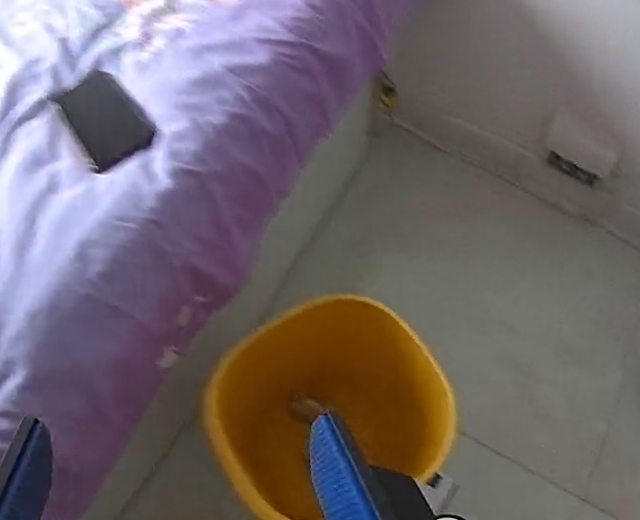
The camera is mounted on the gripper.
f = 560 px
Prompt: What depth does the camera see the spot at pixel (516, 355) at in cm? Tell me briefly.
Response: Approximately 93 centimetres.

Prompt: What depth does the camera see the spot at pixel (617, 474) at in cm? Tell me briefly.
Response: Approximately 82 centimetres.

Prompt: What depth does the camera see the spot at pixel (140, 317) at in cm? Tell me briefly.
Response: Approximately 48 centimetres.

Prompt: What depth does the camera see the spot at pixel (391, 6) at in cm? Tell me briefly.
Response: Approximately 73 centimetres.

